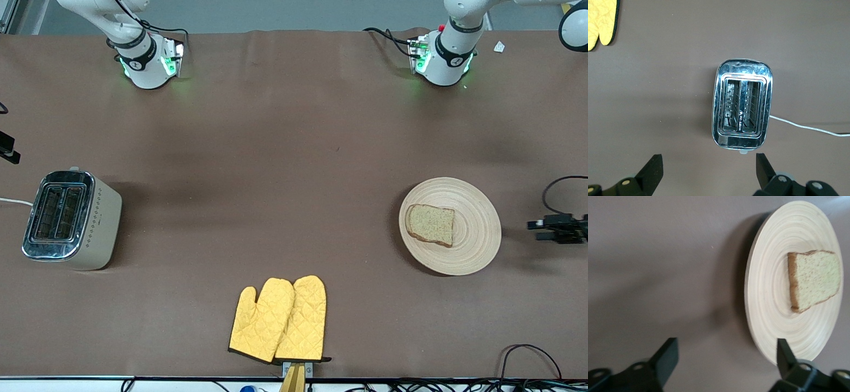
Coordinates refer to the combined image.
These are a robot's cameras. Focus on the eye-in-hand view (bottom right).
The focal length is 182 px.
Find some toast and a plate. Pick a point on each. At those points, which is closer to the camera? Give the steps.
Toast: pixel (815, 280), depth ≈ 36.9 cm
Plate: pixel (769, 308), depth ≈ 30.8 cm
Comparison: 30.8 < 36.9
Closer: plate
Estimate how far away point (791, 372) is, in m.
0.10
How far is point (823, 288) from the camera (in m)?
0.39
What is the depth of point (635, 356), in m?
0.19
